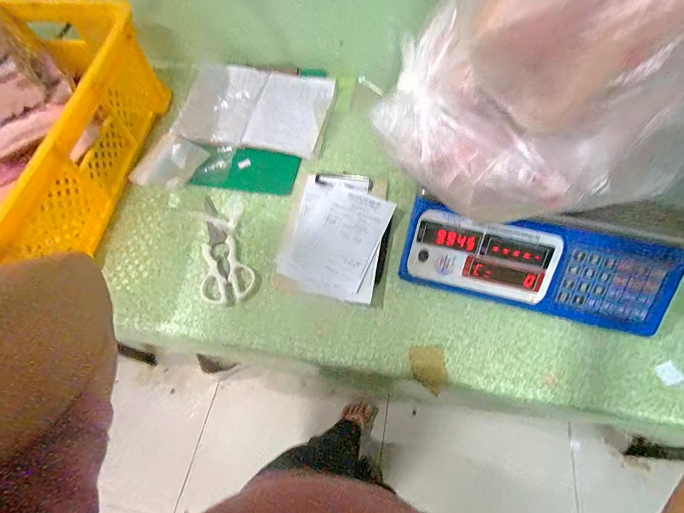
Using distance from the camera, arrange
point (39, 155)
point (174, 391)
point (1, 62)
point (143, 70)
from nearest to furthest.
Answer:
1. point (39, 155)
2. point (1, 62)
3. point (143, 70)
4. point (174, 391)

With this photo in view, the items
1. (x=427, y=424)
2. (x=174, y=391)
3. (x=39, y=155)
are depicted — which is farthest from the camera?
(x=174, y=391)

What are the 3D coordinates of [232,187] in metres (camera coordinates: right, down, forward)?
(-0.186, -0.118, 0.585)

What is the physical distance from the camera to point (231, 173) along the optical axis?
59.5cm

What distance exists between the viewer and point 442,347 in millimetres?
465

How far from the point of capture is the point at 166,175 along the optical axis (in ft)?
1.933

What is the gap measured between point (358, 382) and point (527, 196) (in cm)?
98.8

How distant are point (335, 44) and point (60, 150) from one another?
1.690 ft

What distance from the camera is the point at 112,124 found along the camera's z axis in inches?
21.57

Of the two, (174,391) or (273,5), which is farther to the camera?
(174,391)

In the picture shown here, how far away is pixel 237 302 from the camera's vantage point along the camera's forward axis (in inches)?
19.45

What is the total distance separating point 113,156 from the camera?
0.548 m

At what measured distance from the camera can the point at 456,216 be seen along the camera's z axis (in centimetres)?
44.7

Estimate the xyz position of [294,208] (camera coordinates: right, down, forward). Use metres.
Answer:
(-0.078, -0.079, 0.564)

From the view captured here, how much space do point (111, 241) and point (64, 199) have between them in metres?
0.091

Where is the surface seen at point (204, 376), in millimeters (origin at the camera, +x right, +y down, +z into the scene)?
(-480, 420, 1194)

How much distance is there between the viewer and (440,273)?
1.548 feet

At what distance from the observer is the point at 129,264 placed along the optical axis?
0.524 metres

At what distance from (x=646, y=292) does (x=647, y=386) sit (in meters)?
0.120

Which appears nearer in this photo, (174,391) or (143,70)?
(143,70)

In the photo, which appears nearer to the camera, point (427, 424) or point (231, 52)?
point (231, 52)

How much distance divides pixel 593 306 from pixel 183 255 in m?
0.579

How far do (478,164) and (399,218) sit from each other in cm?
24.9
